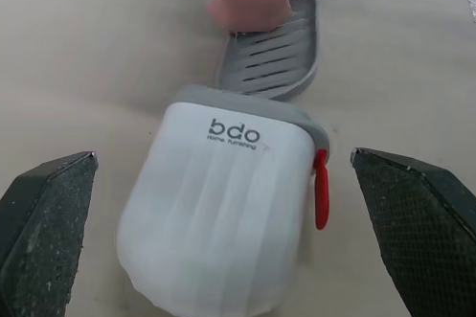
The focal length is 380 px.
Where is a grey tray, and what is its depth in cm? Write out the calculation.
Pixel: (267, 64)
Opposite edges: (229, 43), (316, 47)
Span in the image = √((316 - 229)² + (47 - 43)²) = 87 px
Real span ≈ 5.0 cm
Depth = focal length × real span / span in the image = 380 × 5.0 / 87 = 21.8 cm
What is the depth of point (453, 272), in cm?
6.5
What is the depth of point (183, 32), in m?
0.237
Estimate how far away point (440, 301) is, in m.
0.068
